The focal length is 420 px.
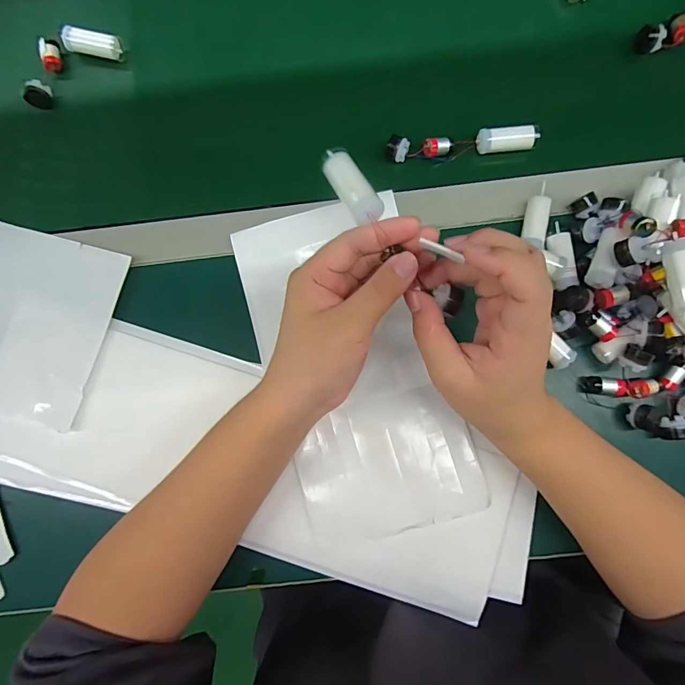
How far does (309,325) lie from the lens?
273 mm

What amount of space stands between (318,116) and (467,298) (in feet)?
1.41

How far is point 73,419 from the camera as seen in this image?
0.38m

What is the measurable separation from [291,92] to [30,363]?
0.45 meters

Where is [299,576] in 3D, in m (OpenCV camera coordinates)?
(-0.037, 0.202, 0.362)

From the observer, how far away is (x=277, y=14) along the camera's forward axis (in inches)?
20.57

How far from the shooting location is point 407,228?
0.27 metres

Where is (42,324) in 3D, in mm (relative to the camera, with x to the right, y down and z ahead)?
(-275, -17, 386)

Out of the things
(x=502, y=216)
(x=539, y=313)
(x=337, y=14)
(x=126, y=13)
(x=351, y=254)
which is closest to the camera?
(x=539, y=313)

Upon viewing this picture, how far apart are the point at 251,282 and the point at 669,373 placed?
1.215ft

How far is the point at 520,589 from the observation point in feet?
1.15

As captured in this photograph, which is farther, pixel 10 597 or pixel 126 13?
pixel 126 13

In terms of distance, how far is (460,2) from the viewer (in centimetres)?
51.9

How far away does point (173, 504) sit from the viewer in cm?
28.5

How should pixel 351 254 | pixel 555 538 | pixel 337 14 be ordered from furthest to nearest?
pixel 337 14 → pixel 555 538 → pixel 351 254

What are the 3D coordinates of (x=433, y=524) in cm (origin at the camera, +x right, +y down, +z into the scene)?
(7.7, 15.4, 35.6)

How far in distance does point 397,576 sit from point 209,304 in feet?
0.95

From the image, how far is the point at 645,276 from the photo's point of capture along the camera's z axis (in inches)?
13.66

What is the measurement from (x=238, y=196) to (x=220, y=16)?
0.664 ft

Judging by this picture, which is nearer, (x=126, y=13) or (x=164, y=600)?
(x=164, y=600)

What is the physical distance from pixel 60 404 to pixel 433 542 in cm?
35.0

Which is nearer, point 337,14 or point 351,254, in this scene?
point 351,254

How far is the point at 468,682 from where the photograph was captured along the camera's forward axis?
0.918 feet
